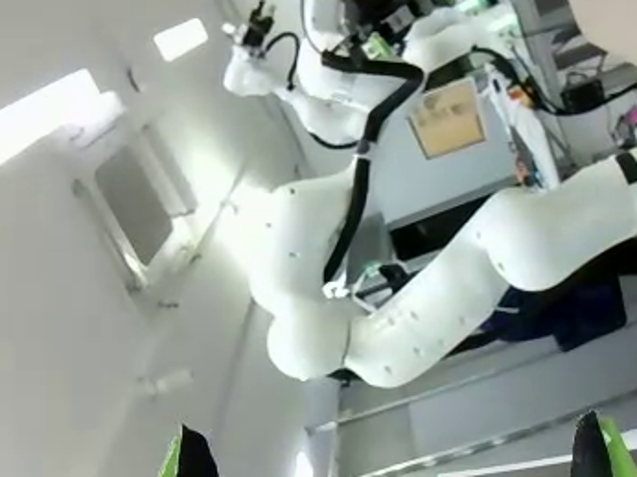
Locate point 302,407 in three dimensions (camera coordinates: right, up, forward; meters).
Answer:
(-0.102, -1.027, 4.001)

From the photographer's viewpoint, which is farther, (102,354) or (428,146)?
(428,146)

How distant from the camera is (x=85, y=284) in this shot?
2.61m

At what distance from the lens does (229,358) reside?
3462 millimetres

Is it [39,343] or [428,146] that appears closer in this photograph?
[39,343]

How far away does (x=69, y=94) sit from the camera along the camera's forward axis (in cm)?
295.2

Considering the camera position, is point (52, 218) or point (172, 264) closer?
point (52, 218)

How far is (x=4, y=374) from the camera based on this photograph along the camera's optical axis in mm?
2004

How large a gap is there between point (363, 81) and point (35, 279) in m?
1.84

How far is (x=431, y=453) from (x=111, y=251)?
90.45 inches

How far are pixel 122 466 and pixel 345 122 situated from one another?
1896 mm

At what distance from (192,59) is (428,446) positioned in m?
2.98

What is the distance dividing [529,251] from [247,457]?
8.963ft

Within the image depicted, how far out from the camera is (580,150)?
246.3cm

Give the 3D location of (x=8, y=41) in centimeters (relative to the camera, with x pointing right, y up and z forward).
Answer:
(-135.3, 84.5, 262.2)

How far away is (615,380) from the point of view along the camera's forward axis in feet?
12.25

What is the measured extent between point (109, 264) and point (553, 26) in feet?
6.63

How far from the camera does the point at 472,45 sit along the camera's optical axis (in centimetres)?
224.8

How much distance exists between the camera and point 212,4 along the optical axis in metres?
5.24

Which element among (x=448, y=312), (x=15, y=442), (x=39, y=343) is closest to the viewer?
(x=448, y=312)

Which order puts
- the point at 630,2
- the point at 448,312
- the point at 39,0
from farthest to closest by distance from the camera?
the point at 39,0, the point at 448,312, the point at 630,2

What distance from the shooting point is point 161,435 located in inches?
104.98

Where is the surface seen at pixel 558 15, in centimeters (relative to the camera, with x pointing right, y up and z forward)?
(82.9, 78.0, 215.3)
